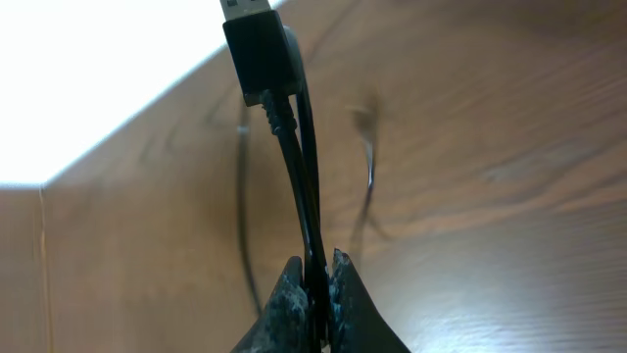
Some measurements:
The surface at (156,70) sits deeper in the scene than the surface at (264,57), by 417 mm.
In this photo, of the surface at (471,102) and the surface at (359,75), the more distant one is the surface at (359,75).
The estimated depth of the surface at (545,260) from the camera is 271 mm.
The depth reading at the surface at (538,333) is 272 mm.
